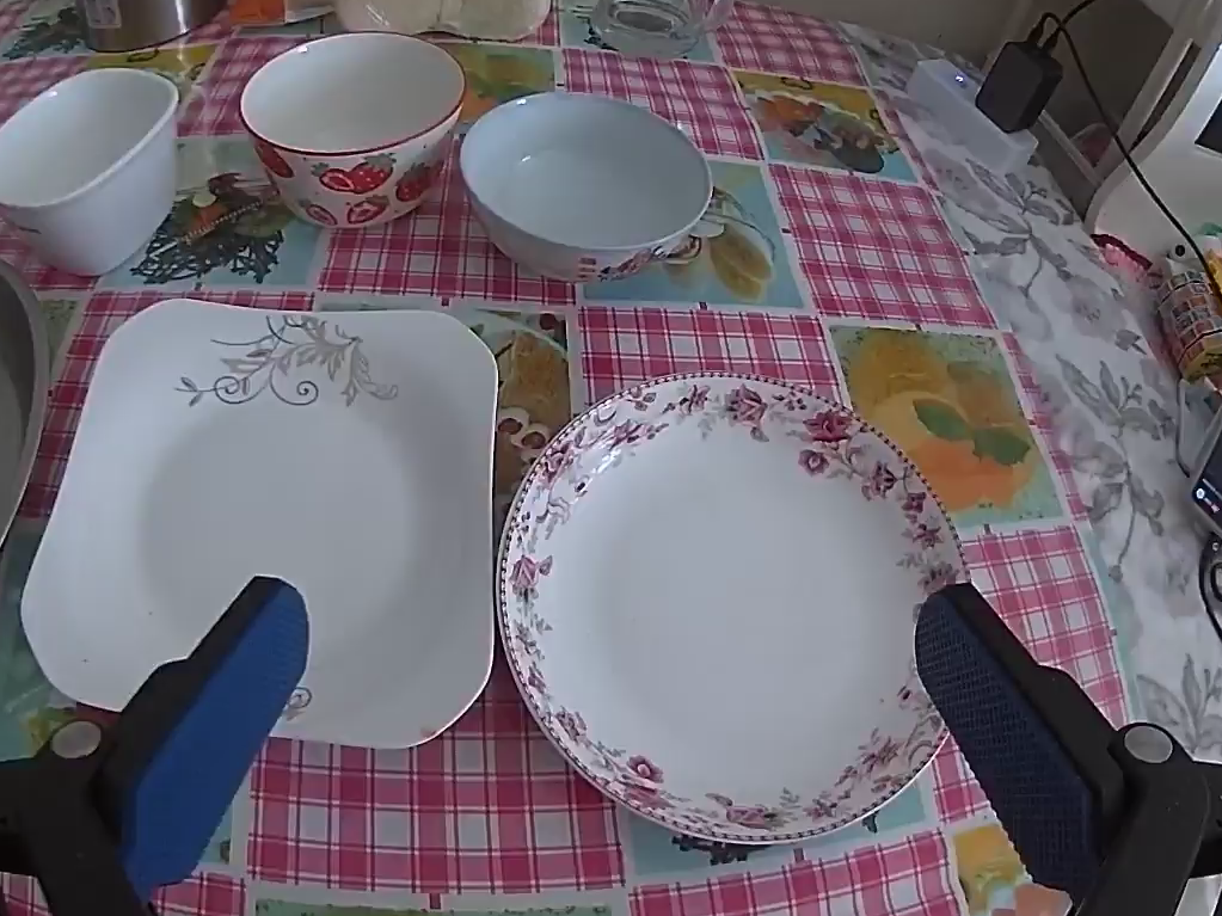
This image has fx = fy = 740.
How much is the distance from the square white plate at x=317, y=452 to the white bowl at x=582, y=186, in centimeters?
17.8

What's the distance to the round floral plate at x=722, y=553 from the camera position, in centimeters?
27.4

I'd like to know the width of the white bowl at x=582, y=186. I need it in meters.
0.112

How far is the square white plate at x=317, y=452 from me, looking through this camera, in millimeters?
269

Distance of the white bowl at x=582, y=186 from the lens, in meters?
0.352

